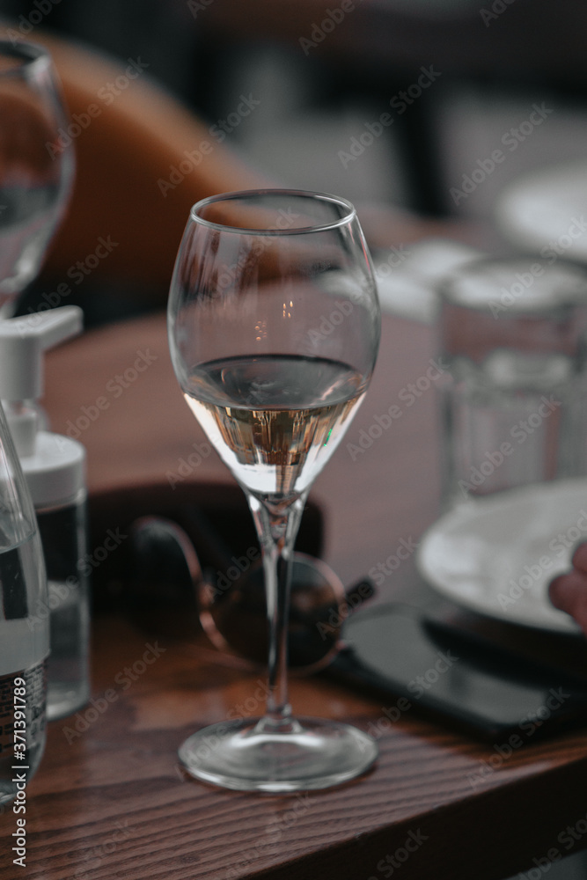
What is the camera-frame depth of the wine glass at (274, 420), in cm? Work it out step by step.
Opposite edges: (274, 189), (274, 791)
Actual size across the view ≈ 21.1 cm
Size in pixels = 791 - 189 = 602 px
Focal length ≈ 3500 px
Distance from the camera = focal length × actual size / size in pixels = 3500 × 21.1 / 602 = 122.7 cm
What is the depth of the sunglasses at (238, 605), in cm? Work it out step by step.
Opposite edges: (130, 532), (373, 596)
Actual size across the view ≈ 9.7 cm
Size in pixels = √((373 - 130)² + (596 - 532)²) = 251 px
Distance from the camera = focal length × actual size / size in pixels = 3500 × 9.7 / 251 = 135.3 cm
